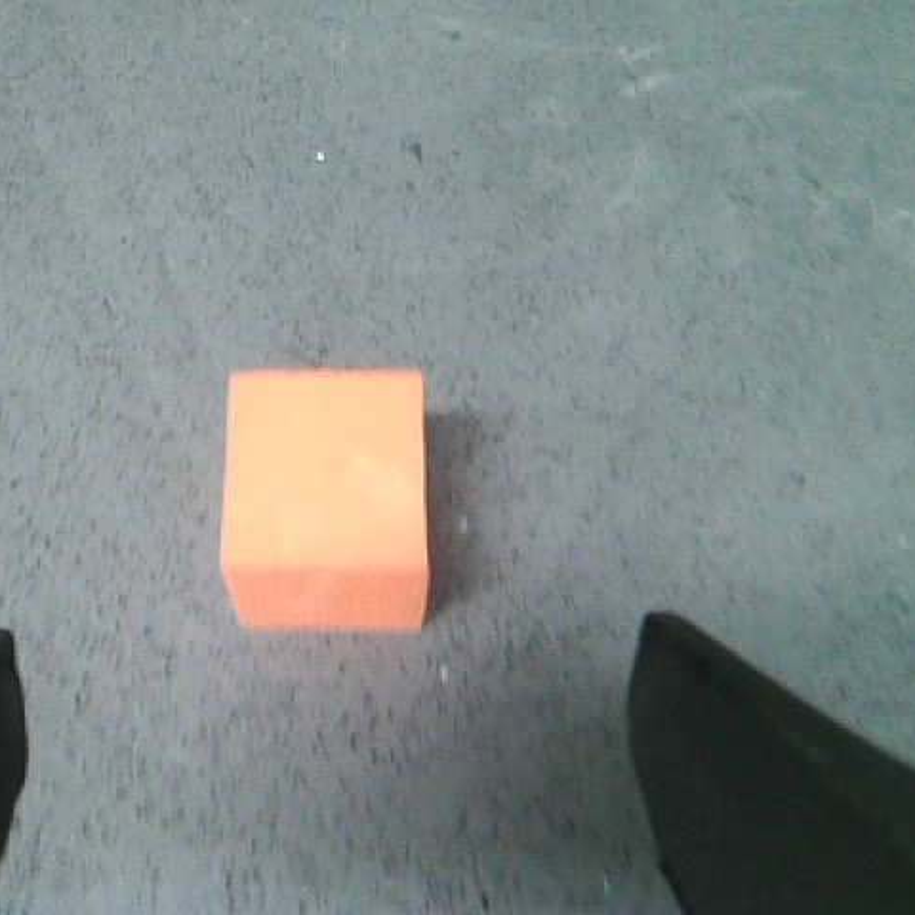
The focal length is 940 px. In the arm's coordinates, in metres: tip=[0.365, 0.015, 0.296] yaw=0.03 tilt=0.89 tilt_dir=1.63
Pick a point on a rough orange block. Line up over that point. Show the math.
Rough orange block: at (323, 467)
Going straight down, the gripper lands at: (371, 867)
Gap right in the image ≈ -0.009 m
Gap up in the image ≈ 0.100 m
Image right, in the arm's axes = (cos(yaw), sin(yaw)) = (cos(0.03), sin(0.03)) = (1.000, 0.030)
Image up, in the arm's axes = (-sin(yaw), cos(yaw)) = (-0.030, 1.000)
Move = gap right · image right + gap up · image up = -0.009 · (1.000, 0.030) + 0.100 · (-0.030, 1.000) = (-0.012, 0.100) m
Goal = tip + move = (0.365, 0.015) + (-0.012, 0.100) = (0.353, 0.115) m
Distance to move = √((-0.012)² + 0.100²) = 0.101 m
Lined up before moving (within 0.02 m)? 0.101 ≥ 0.02, so no
